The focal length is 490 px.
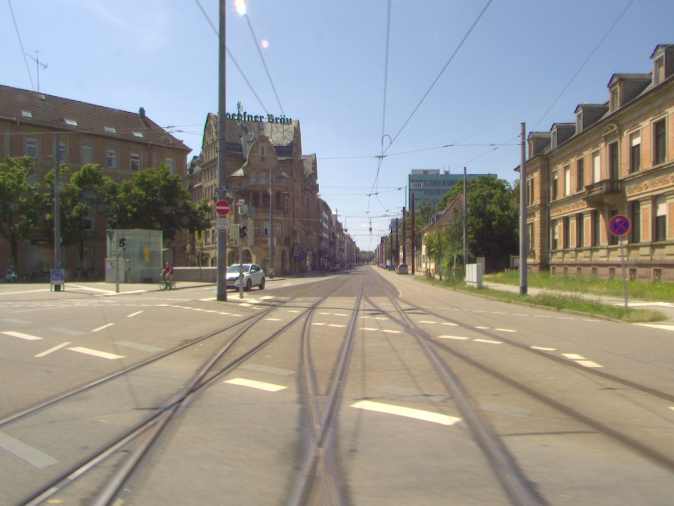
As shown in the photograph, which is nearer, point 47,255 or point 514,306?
point 514,306

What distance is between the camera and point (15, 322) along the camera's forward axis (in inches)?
500

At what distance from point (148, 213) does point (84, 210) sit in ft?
21.0

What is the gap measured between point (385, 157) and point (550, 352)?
1252 cm

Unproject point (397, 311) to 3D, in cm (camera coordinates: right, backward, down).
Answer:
(200, -1612, 187)

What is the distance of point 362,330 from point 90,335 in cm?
580

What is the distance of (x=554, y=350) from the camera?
8634mm

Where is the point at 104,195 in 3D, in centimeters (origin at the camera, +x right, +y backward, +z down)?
(-2473, -5391, -584)

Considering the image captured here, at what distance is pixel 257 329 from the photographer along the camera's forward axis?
38.7 ft

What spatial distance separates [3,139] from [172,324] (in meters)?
50.1

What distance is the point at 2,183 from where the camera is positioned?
4060cm

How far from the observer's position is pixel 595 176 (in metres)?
35.5

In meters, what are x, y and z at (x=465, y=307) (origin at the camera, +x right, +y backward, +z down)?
(4.85, -18.24, 1.97)

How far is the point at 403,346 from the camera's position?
9012 millimetres

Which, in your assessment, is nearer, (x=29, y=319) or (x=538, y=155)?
(x=29, y=319)

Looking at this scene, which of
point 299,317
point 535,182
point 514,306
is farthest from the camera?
point 535,182

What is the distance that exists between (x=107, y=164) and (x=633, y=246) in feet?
176

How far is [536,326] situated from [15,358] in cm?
1113

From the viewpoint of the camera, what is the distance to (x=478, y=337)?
1002 cm

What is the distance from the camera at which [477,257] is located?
5962cm

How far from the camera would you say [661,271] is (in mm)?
26845

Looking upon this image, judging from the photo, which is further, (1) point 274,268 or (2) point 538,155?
(1) point 274,268

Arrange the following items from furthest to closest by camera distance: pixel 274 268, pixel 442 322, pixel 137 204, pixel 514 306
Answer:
pixel 274 268 → pixel 137 204 → pixel 514 306 → pixel 442 322
